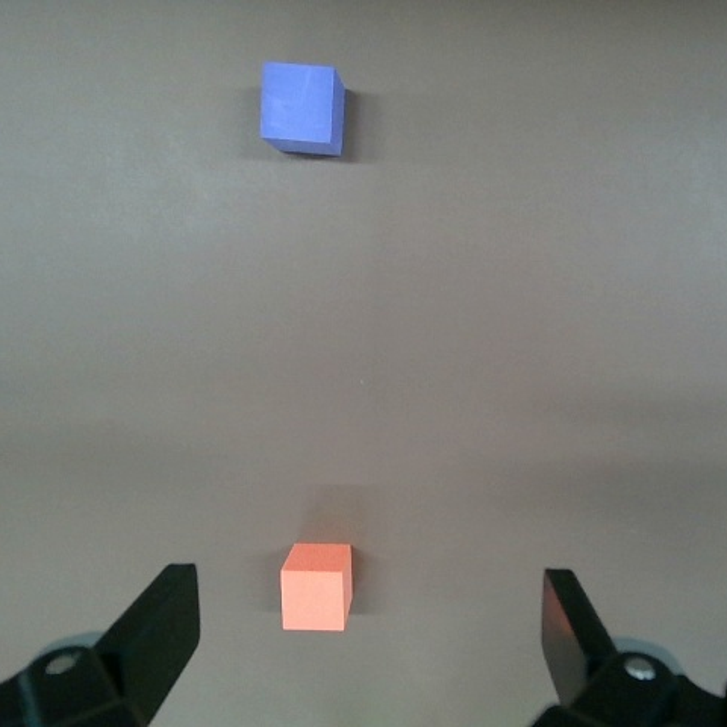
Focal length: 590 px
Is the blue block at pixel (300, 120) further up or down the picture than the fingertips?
The blue block at pixel (300, 120) is further up in the picture.

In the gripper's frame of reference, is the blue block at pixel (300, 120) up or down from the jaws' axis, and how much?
It's 225 millimeters up in the gripper's frame.

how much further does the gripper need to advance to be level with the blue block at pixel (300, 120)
350 millimeters along the approach axis.

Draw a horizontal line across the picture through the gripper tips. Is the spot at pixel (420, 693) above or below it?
The spot at pixel (420, 693) appears below the gripper tips in the picture.

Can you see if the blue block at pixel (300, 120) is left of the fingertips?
yep

